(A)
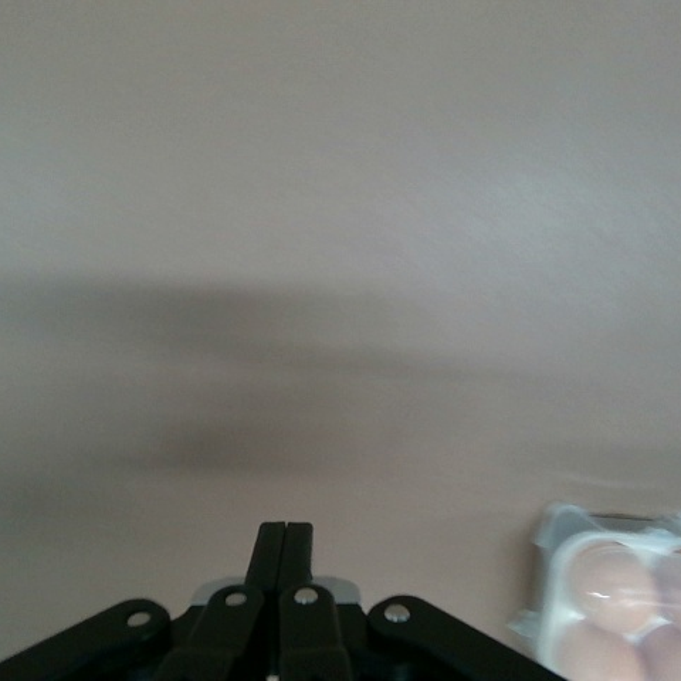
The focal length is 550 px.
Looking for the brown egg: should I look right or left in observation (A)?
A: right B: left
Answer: A
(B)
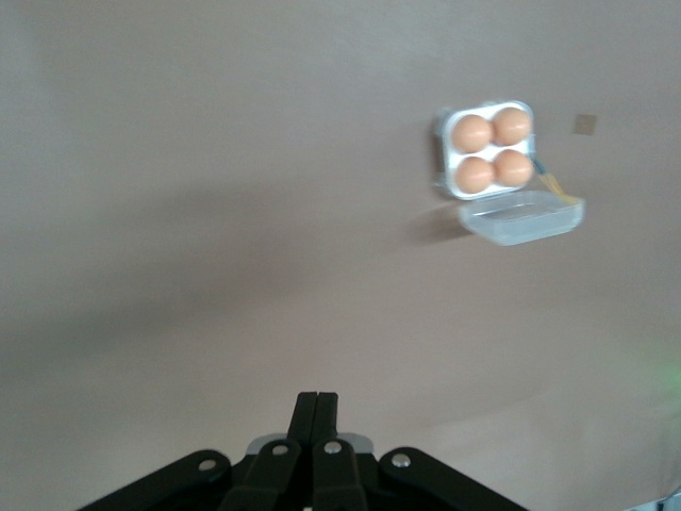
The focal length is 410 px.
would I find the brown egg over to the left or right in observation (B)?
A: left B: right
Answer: B
